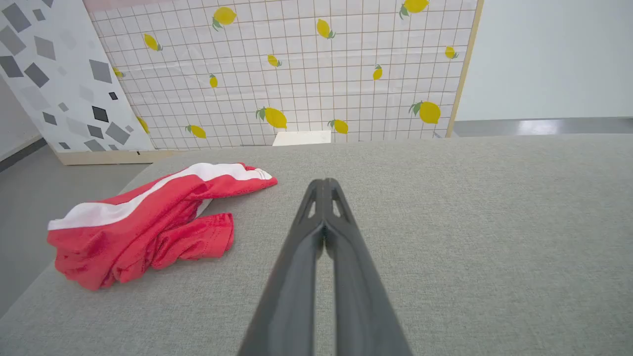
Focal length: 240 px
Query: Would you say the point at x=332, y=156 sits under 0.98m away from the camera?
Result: Yes
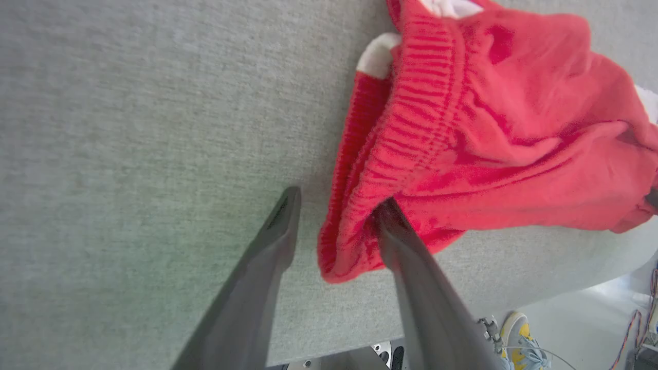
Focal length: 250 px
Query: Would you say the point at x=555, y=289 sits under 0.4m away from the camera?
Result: Yes
